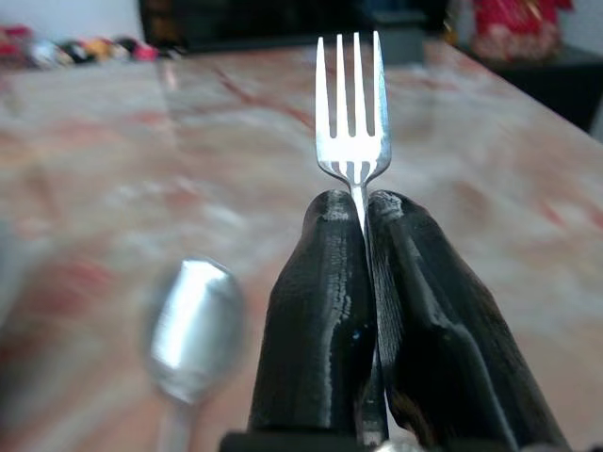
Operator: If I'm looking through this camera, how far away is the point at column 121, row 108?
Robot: The point at column 121, row 108 sits about 62 cm away.
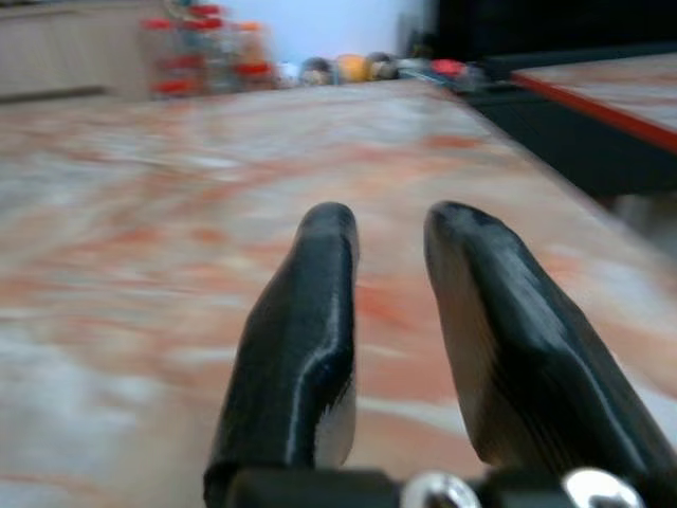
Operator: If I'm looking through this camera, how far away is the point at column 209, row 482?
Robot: The point at column 209, row 482 sits about 6 cm away.
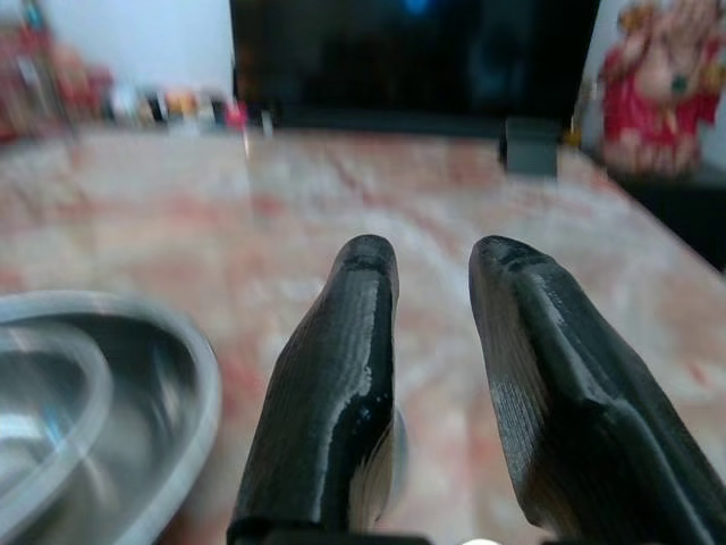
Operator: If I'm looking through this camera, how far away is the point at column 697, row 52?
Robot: The point at column 697, row 52 sits about 93 cm away.
